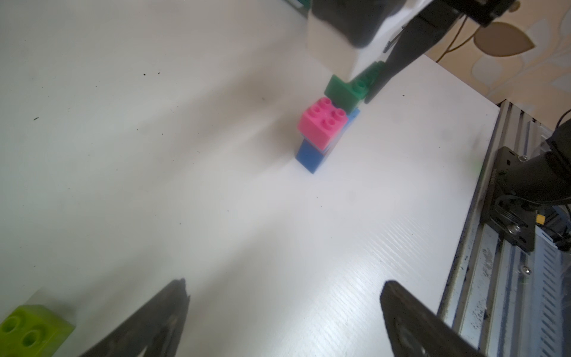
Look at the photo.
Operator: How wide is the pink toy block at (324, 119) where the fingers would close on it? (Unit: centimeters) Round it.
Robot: I'd put it at 3 cm.
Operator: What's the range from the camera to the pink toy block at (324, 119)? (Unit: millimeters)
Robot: Approximately 169 mm.
